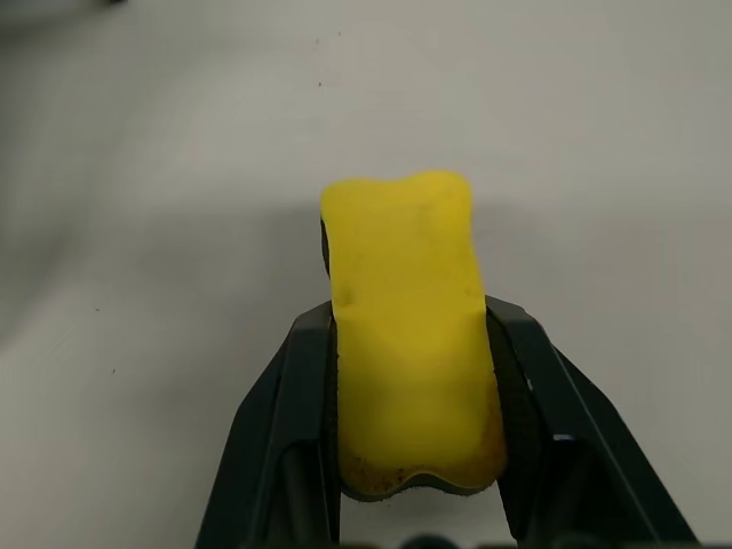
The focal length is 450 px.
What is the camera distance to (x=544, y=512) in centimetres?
6.5

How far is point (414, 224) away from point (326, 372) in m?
0.041

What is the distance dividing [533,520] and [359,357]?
36 mm

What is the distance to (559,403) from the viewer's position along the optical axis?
0.064m

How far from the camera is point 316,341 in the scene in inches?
3.06

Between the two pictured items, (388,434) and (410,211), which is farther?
(410,211)

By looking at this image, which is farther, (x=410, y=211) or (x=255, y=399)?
(x=410, y=211)

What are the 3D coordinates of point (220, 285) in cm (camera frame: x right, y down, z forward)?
(-3.8, 0.3, 12.2)

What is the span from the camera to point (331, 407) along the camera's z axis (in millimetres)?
68

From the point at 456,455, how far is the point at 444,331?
2.2 centimetres

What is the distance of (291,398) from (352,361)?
0.050 feet

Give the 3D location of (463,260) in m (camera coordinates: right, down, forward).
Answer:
(0.022, -0.003, 0.094)

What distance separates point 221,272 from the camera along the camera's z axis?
0.408 feet

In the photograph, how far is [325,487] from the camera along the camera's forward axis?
0.062 meters

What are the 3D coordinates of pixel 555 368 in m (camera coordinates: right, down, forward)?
(0.030, 0.015, 0.069)

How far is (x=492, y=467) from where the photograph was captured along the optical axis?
0.237 feet

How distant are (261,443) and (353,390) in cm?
1.9

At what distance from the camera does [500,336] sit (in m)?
0.080

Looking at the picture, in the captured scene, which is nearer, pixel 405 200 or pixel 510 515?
pixel 510 515

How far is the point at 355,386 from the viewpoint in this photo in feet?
0.245

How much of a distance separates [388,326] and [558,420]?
0.032m
